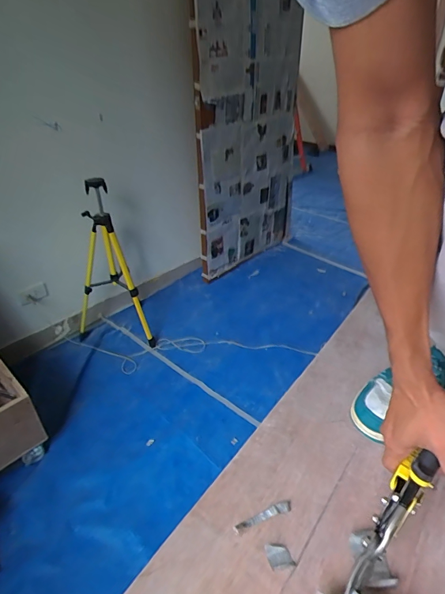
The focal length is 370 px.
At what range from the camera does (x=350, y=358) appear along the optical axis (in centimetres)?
69.1

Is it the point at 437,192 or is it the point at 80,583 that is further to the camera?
the point at 80,583

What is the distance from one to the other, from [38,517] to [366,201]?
1.365 metres

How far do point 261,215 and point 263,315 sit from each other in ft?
2.592

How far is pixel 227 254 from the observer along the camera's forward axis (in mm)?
2428

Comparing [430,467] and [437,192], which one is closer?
[437,192]

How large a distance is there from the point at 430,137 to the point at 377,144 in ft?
0.139

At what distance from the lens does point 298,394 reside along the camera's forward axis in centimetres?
62.2

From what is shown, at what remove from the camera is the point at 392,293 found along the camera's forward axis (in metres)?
0.358

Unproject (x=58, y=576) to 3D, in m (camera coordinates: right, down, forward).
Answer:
(-0.463, 0.788, 1.030)

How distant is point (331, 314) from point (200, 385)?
2.903 feet

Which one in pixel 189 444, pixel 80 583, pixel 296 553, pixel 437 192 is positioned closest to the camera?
pixel 437 192

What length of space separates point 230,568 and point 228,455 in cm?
95.3

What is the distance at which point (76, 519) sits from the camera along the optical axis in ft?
3.840

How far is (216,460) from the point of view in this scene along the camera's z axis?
1.323m

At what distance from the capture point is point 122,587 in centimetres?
100.0

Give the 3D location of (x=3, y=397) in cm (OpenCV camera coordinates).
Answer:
(-78.5, 36.1, 131.1)

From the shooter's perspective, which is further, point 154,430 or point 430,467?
point 154,430

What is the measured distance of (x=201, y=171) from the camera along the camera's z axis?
1961mm

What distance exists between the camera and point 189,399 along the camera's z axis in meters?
1.568

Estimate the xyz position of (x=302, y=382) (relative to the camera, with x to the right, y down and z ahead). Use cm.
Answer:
(14.2, 15.0, 64.4)

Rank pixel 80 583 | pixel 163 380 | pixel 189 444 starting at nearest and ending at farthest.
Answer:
pixel 80 583 → pixel 189 444 → pixel 163 380

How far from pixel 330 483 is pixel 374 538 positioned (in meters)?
0.124
